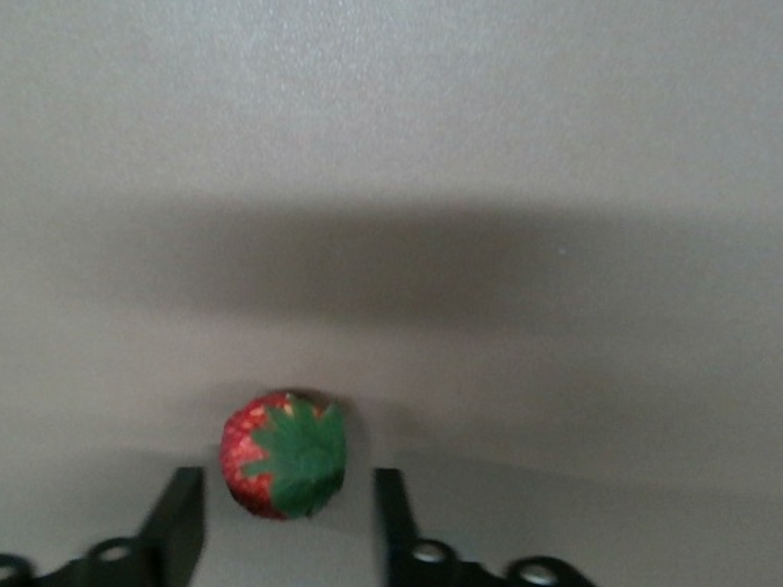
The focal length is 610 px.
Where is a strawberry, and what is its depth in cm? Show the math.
Pixel: (282, 457)
Endpoints: (282, 392), (282, 518)
Size in pixels = 518 - 392 = 126 px
Physical size ≈ 3.1 cm
Distance = focal length * physical size / size in pixels = 610 * 3.1 / 126 = 15.0 cm
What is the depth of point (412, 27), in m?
0.14
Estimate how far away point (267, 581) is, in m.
0.18
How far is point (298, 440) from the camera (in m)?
0.15
